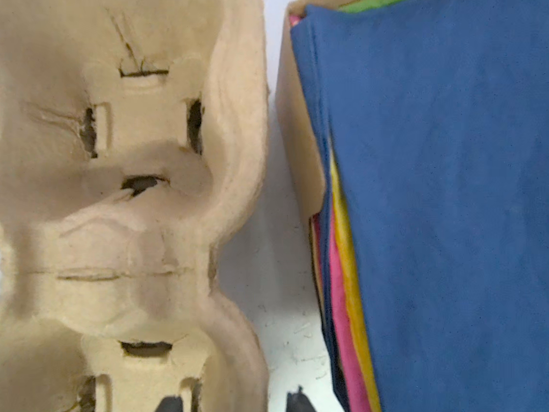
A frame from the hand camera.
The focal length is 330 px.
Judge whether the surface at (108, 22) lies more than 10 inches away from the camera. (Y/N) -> N
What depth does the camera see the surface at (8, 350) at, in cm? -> 9.7 centimeters
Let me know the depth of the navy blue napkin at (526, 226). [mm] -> 112 millimeters
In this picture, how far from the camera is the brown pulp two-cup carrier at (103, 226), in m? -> 0.096 meters
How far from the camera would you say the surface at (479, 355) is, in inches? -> 4.1 inches
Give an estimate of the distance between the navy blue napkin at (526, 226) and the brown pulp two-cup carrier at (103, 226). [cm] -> 13.1 centimeters
